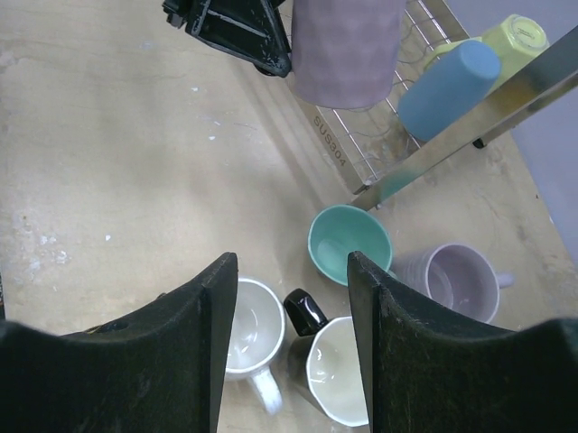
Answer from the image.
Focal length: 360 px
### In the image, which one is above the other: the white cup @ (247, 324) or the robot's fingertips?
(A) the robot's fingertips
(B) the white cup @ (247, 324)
(A)

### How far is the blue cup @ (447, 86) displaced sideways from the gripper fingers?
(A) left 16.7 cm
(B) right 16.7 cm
(B)

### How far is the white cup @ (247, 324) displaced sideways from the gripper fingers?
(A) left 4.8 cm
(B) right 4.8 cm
(A)

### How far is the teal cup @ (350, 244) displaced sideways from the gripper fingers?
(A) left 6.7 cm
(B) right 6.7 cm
(B)

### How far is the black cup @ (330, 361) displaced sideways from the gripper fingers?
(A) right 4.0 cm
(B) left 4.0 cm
(A)

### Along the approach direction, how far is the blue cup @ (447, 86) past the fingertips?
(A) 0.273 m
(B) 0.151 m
(A)

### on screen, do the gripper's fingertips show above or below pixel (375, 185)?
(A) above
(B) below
(B)

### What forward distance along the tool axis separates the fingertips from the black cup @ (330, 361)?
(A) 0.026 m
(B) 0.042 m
(B)

